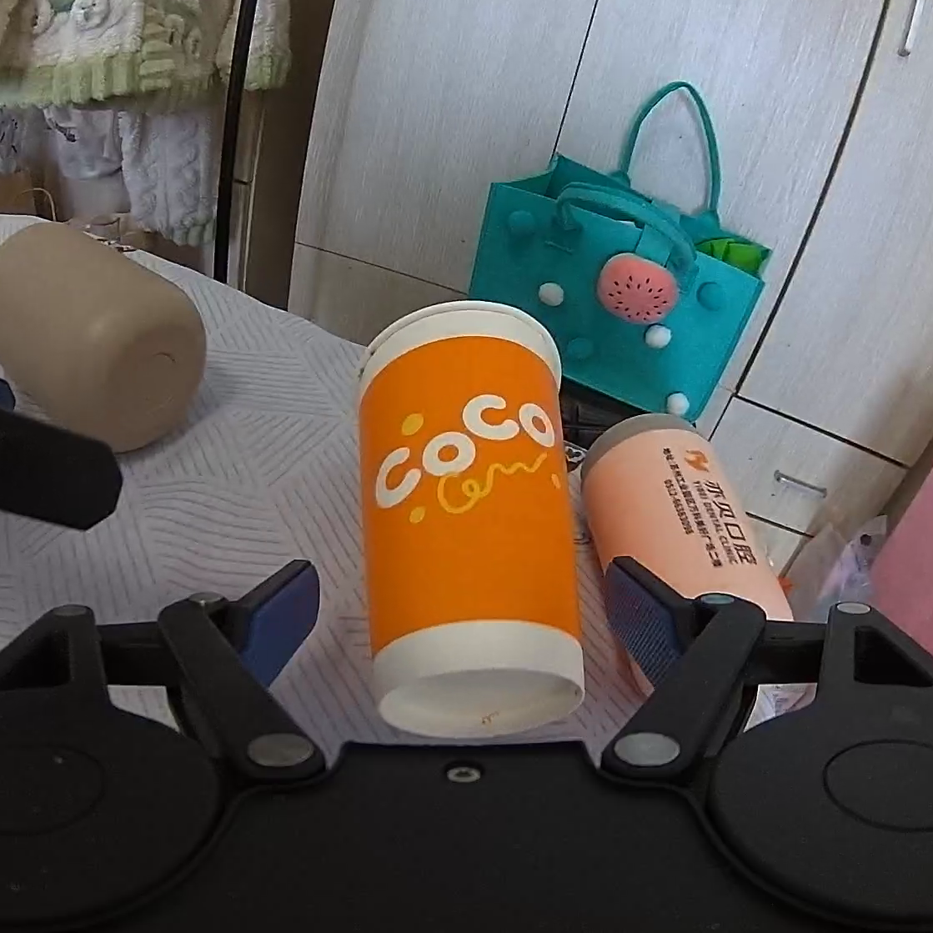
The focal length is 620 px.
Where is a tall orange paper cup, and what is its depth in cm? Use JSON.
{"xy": [464, 502], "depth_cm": 17.0}
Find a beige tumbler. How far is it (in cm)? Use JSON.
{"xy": [80, 325], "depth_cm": 19.9}
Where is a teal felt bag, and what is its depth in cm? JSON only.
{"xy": [645, 294], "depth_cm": 56.2}
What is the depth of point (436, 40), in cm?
68.9
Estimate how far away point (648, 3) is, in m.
0.594
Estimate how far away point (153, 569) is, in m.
0.195
